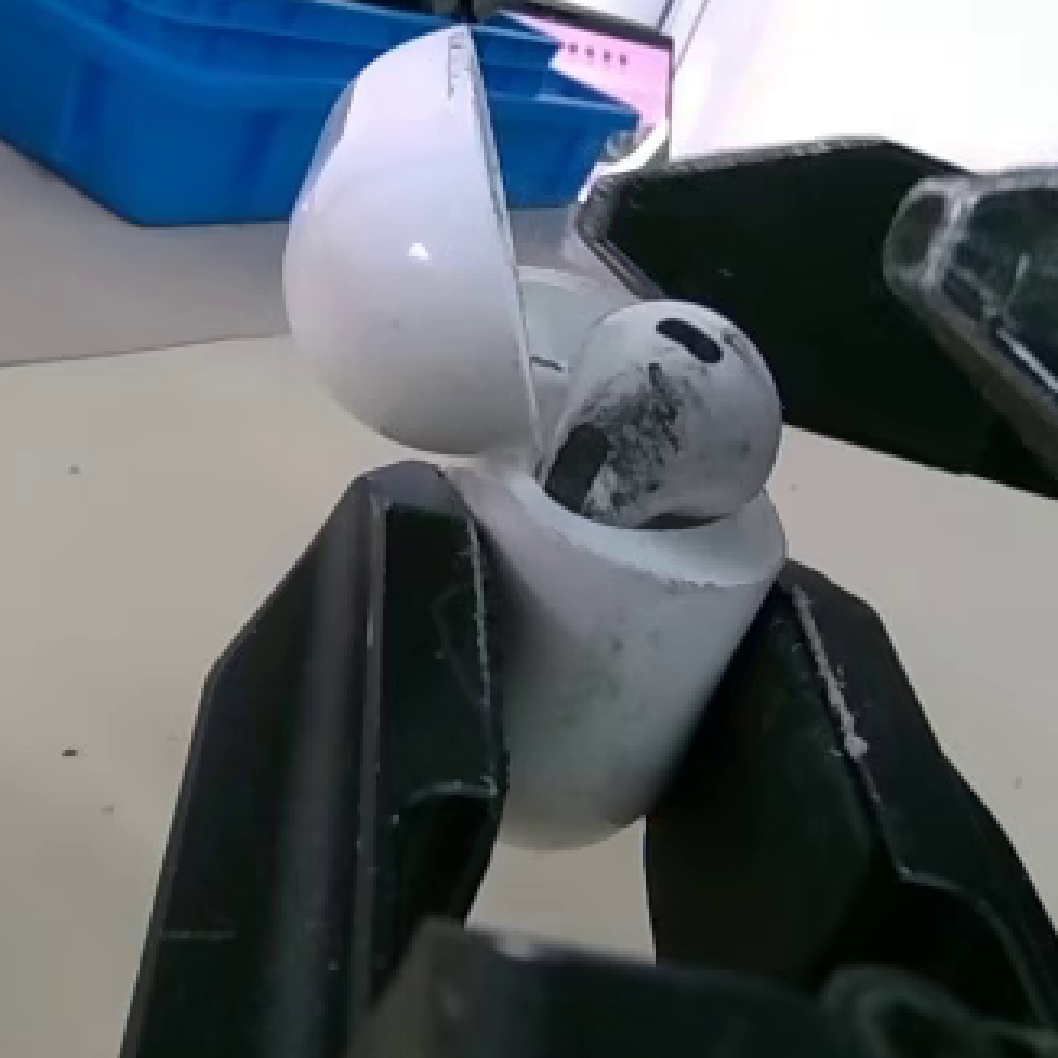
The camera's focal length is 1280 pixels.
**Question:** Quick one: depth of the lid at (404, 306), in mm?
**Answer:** ~70 millimeters.

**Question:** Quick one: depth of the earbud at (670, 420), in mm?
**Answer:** ~74 millimeters.

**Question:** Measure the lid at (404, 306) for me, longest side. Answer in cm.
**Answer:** ~2.5 centimeters.

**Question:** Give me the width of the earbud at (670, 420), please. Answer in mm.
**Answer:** ~13 millimeters.

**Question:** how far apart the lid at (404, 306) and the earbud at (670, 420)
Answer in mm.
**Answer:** ~17 millimeters.

